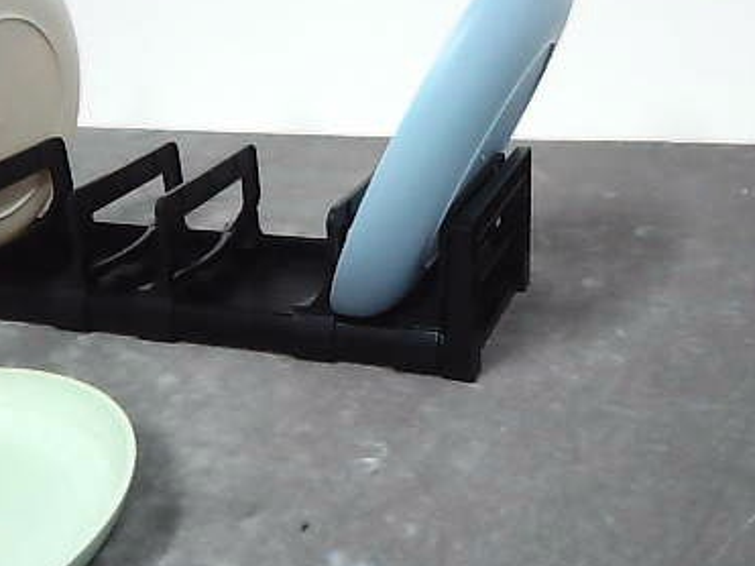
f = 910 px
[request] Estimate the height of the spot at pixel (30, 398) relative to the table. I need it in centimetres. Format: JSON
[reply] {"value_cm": 1.8}
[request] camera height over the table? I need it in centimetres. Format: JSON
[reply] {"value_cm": 21.6}
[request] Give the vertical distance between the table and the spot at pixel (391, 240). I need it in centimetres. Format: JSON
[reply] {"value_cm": 7.7}
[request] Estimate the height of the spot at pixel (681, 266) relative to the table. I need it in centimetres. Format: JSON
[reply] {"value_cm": 0.0}
